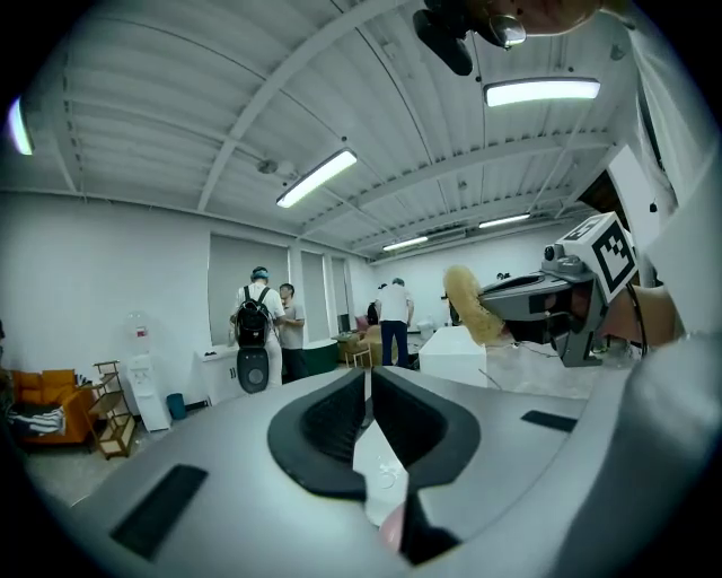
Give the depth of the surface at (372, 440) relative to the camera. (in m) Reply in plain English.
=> The surface at (372, 440) sits 0.5 m from the camera.
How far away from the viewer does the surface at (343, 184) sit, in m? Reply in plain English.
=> Measured from the camera, the surface at (343, 184) is 2.2 m away.
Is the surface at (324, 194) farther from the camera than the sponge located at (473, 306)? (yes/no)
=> yes
